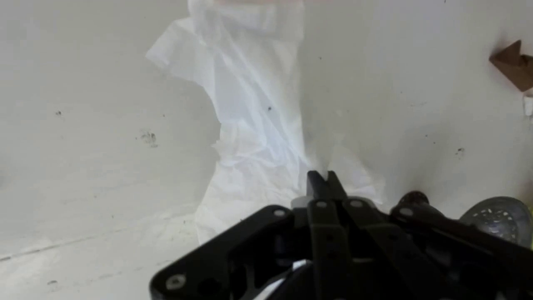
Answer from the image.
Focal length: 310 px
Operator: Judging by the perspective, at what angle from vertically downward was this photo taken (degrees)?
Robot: About 21 degrees
